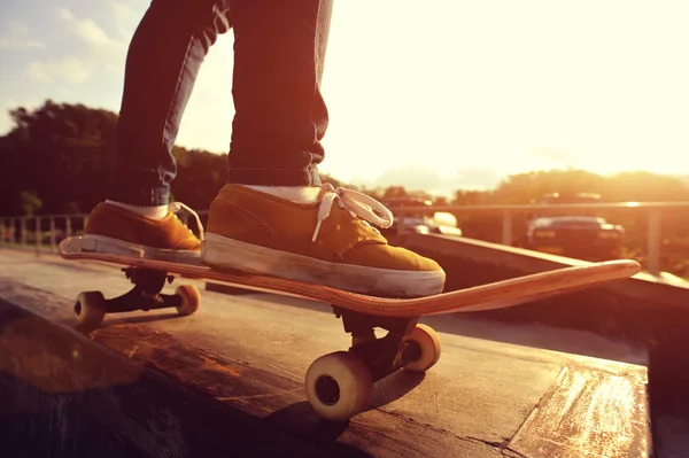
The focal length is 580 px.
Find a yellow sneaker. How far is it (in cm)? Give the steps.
Pixel: (314, 242)
Opposite edges: (208, 219), (444, 274)
Span in pixels = sqrt((444 - 208)^2 + (274 - 219)^2) = 242 px
Actual span: about 27.7 cm
Distance = focal length * actual span / span in pixels = 580 * 27.7 / 242 = 66.4 cm
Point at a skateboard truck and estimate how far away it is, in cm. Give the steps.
Pixel: (368, 362)
Opposite edges: (308, 400), (425, 325)
Span in pixels = sqrt((425 - 308)^2 + (400 - 325)^2) = 139 px
Actual span: about 14.9 cm
Distance = focal length * actual span / span in pixels = 580 * 14.9 / 139 = 62.2 cm
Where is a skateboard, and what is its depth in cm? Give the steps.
Pixel: (357, 315)
Opposite edges: (77, 305), (633, 273)
Span in pixels = sqrt((633 - 77)^2 + (305 - 273)^2) = 557 px
Actual span: about 58.8 cm
Distance = focal length * actual span / span in pixels = 580 * 58.8 / 557 = 61.2 cm
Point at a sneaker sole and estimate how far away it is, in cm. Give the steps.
Pixel: (318, 269)
Opposite edges: (201, 250), (440, 289)
Span in pixels = sqrt((440 - 201)^2 + (289 - 250)^2) = 242 px
Actual span: about 27.4 cm
Distance = focal length * actual span / span in pixels = 580 * 27.4 / 242 = 65.7 cm
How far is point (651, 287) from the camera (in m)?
0.881
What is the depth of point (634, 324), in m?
0.930
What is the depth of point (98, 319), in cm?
94.7
